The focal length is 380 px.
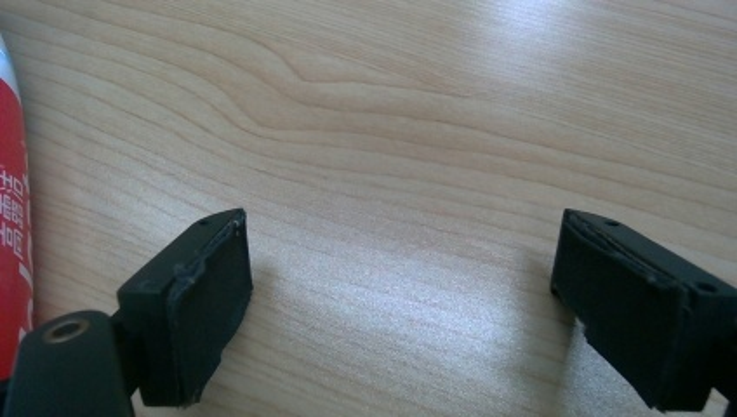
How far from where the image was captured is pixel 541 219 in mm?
113

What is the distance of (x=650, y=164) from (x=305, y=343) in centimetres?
12.1

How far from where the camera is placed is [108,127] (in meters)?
0.131

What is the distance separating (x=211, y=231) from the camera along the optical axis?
0.077 metres

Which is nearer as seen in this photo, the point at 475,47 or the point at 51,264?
the point at 51,264

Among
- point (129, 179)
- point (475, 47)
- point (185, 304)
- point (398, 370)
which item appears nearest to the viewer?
point (185, 304)

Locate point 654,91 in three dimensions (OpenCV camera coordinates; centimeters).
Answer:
(10.5, -4.3, 13.7)

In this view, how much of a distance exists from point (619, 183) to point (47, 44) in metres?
0.219

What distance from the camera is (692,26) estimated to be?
153mm

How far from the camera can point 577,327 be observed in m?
0.098

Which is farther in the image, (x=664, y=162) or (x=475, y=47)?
(x=475, y=47)

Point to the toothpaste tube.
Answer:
(11, 200)

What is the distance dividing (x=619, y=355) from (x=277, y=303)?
7.8 cm

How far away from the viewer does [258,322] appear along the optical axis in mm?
100

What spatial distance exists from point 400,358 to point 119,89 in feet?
0.450

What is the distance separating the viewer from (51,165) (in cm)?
12.4

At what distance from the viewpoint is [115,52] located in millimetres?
148

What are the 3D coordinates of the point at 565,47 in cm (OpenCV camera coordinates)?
(7.8, -6.3, 14.8)
